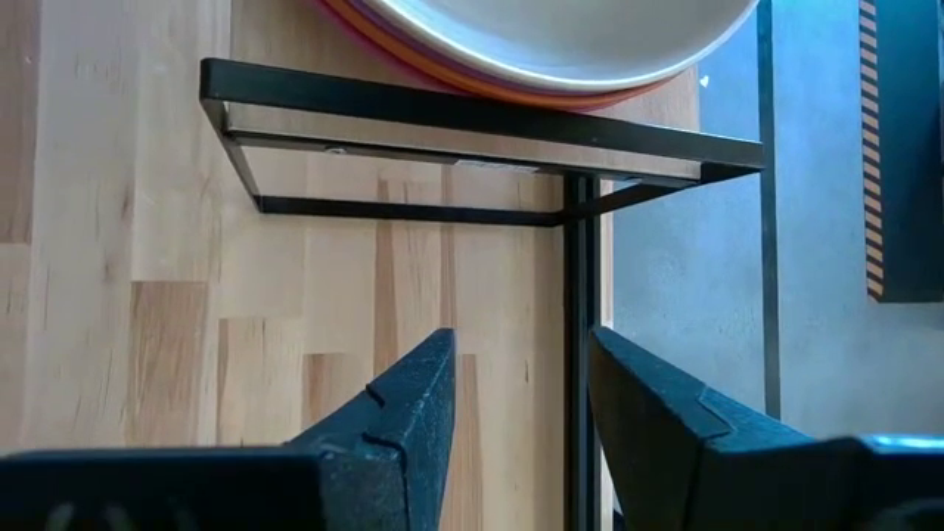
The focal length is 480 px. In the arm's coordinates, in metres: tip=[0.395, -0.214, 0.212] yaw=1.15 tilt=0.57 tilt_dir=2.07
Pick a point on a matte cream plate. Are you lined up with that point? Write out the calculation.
Matte cream plate: at (584, 46)
Where the gripper would land: (375, 322)
Gap right in the image ≈ 0.041 m
Gap up in the image ≈ 0.101 m
Image right, in the arm's axes = (cos(yaw), sin(yaw)) = (cos(1.15), sin(1.15)) = (0.408, 0.913)
Image up, in the arm's axes = (-sin(yaw), cos(yaw)) = (-0.913, 0.408)
Move = gap right × image right + gap up × image up = 0.041 × (0.408, 0.913) + 0.101 × (-0.913, 0.408) = (-0.075, 0.079) m
Target = tip + move = (0.395, -0.214) + (-0.075, 0.079) = (0.320, -0.135) m
Distance to move = √((-0.075)² + 0.079²) = 0.109 m
Lined up (within 0.02 m)? 0.109 ≥ 0.02, so no
